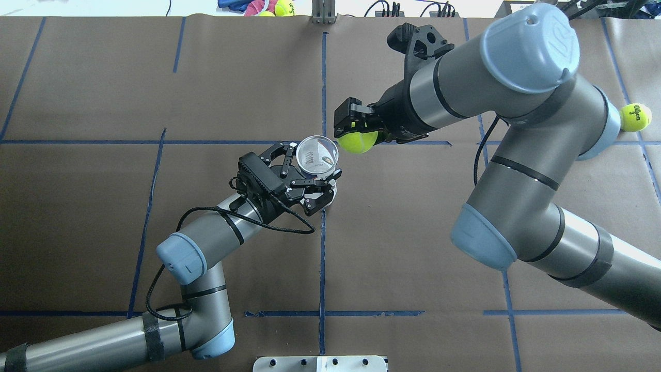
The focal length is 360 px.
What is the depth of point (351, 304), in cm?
76.2
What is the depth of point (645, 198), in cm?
85.5
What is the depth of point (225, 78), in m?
0.965
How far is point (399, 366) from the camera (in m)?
0.718
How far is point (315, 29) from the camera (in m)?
1.023
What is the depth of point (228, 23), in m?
1.024
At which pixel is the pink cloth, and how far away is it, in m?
(254, 8), 1.163 m
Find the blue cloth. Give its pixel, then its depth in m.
(241, 5), 1.171 m
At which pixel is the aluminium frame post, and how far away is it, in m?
(323, 11), 0.992 m
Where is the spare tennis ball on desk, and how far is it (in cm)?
(283, 8), 111.4 cm
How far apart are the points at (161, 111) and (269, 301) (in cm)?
55.2
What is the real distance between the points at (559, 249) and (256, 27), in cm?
94.0
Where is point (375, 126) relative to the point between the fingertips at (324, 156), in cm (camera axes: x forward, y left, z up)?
-18.1, -7.6, 2.7
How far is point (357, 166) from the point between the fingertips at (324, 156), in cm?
20.9
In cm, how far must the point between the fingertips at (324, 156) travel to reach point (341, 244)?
22.6
